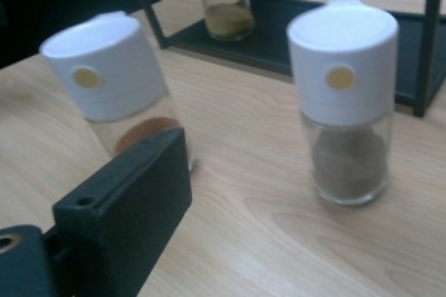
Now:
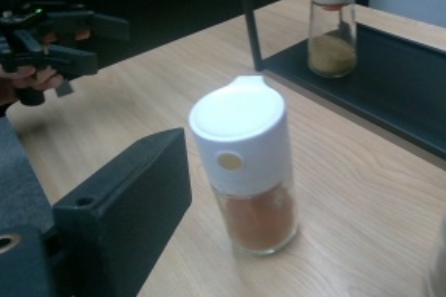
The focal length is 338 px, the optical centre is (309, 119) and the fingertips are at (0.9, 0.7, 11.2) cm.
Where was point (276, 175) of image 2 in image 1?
[146, 92]
